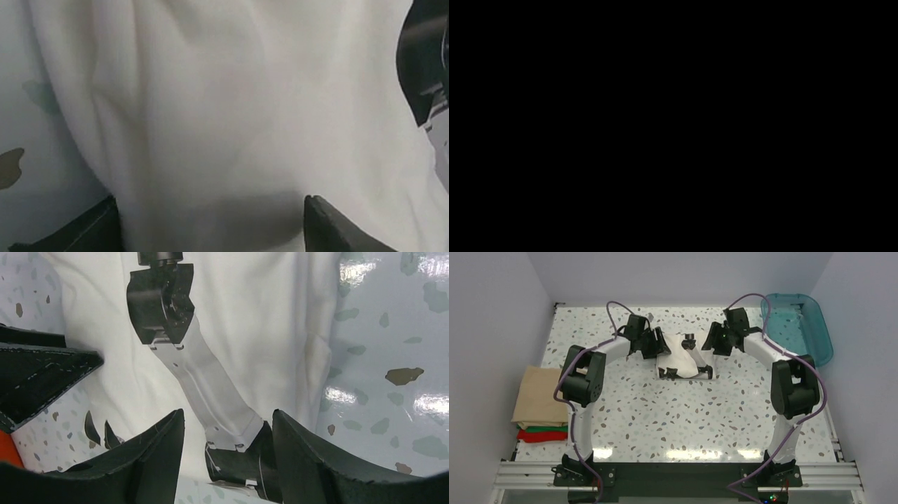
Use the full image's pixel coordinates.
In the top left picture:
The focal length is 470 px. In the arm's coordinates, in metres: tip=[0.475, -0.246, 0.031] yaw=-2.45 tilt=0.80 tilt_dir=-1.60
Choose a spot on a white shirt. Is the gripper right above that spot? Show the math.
White shirt: at (234, 48)
Going straight down, the gripper lands at: (215, 201)
Offset right in the image ≈ -0.001 m
Offset up in the image ≈ 0.049 m
Image right, in the arm's axes = (cos(yaw), sin(yaw)) = (cos(-2.45), sin(-2.45)) = (-0.770, -0.638)
Image up, in the arm's axes = (-sin(yaw), cos(yaw)) = (0.638, -0.770)
Move = offset right * image right + offset up * image up = -0.001 * (-0.770, -0.638) + 0.049 * (0.638, -0.770) = (0.032, -0.037) m
Target = tip + move = (0.475, -0.246) + (0.032, -0.037) = (0.507, -0.283) m
Length of the move = sqrt(0.032^2 + (-0.037)^2) = 0.049 m
Lined up (within 0.02 m)? 0.049 >= 0.02, so no
